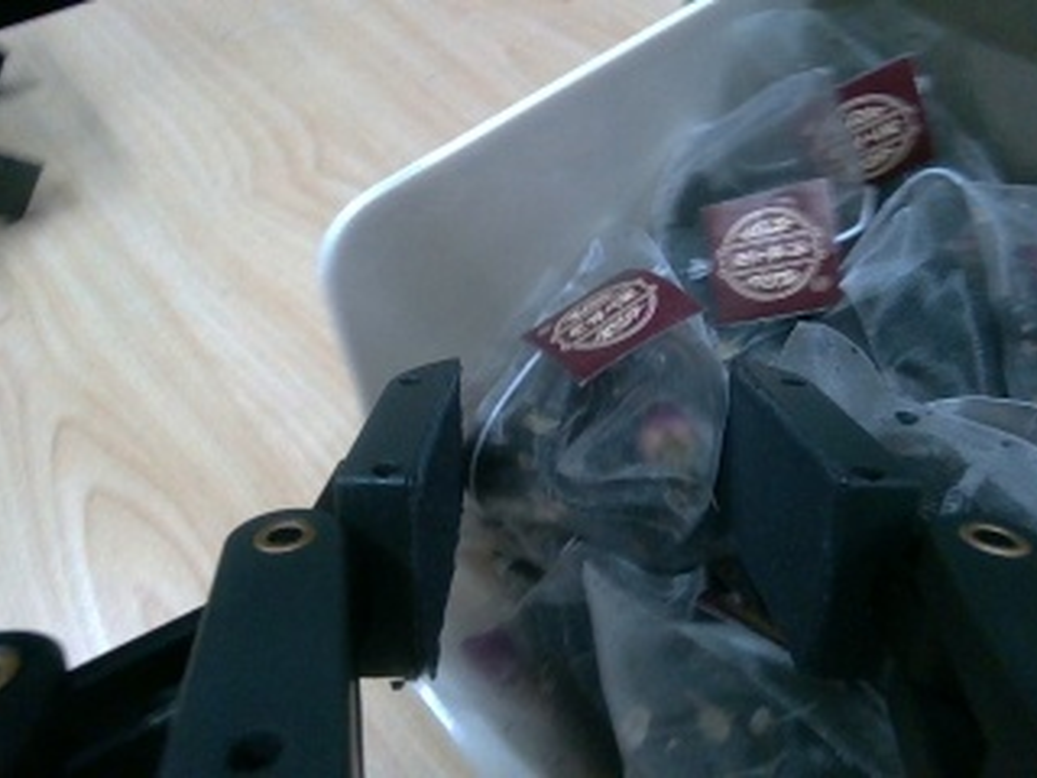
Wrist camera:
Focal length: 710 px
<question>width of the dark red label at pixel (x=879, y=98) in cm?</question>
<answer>about 1.3 cm</answer>
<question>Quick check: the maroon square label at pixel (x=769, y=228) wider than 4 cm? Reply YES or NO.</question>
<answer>NO</answer>
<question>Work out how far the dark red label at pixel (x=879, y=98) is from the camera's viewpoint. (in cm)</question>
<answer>about 11.2 cm</answer>
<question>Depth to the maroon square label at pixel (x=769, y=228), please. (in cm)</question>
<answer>about 11.4 cm</answer>
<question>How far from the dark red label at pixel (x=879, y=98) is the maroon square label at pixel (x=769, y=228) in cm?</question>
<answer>about 2.6 cm</answer>
